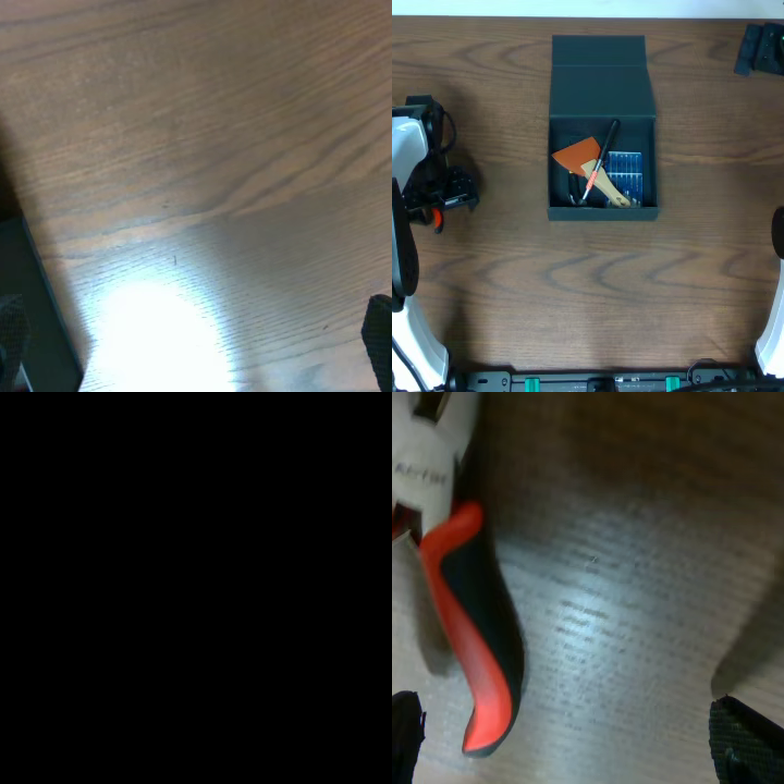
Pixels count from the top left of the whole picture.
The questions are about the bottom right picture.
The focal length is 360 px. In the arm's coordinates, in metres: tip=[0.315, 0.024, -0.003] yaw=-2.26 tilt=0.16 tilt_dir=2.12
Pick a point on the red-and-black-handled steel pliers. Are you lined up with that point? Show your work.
Red-and-black-handled steel pliers: at (473, 619)
Spot straight below the gripper: (566, 684)
Gap right in the picture ~ -0.020 m
Gap up in the picture ~ 0.032 m
Picture right, in the arm's axes = (cos(yaw), sin(yaw)) = (cos(-2.26), sin(-2.26)) = (-0.636, -0.772)
Picture up, in the arm's axes = (-sin(yaw), cos(yaw)) = (0.772, -0.636)
Move = gap right * picture right + gap up * picture up = -0.020 * (-0.636, -0.772) + 0.032 * (0.772, -0.636) = (0.037, -0.005) m
New position = tip + move = (0.315, 0.024) + (0.037, -0.005) = (0.352, 0.019) m
Length of the move = sqrt(0.037**2 + (-0.005)**2) = 0.037 m
Lined up (within 0.02 m)? 0.037 >= 0.02, so no
